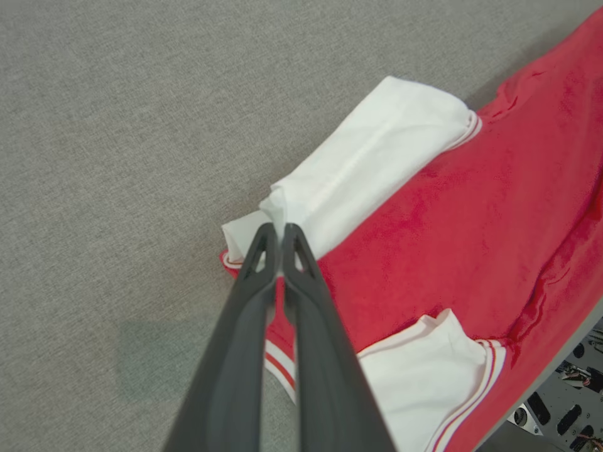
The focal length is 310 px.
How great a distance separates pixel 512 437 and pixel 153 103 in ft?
2.002

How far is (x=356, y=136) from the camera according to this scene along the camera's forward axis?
13.4cm

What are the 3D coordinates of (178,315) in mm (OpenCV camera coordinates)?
(-75, 55, 184)

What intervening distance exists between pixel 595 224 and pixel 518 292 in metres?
0.095

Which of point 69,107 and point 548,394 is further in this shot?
point 548,394

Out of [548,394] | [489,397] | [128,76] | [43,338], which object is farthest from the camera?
[548,394]

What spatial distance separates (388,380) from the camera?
0.672ft

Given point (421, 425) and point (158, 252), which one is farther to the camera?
point (421, 425)

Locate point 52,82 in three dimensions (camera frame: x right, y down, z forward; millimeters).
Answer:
(-167, -97, 183)

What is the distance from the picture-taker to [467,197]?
0.239m

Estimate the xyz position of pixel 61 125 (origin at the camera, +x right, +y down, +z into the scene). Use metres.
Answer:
(-0.156, -0.066, 0.180)

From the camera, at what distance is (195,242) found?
190 mm

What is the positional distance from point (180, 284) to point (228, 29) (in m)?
0.185

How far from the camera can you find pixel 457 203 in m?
0.237

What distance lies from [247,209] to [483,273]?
0.179 metres

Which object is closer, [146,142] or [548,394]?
[146,142]

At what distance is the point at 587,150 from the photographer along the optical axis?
0.890ft

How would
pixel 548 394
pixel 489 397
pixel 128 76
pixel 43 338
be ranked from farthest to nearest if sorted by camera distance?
pixel 548 394, pixel 489 397, pixel 128 76, pixel 43 338

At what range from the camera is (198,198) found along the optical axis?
0.193 m

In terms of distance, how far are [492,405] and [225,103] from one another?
11.67 inches

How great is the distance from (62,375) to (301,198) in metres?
0.178

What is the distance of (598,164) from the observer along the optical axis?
0.275 m

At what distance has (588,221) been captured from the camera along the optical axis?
26.6 centimetres
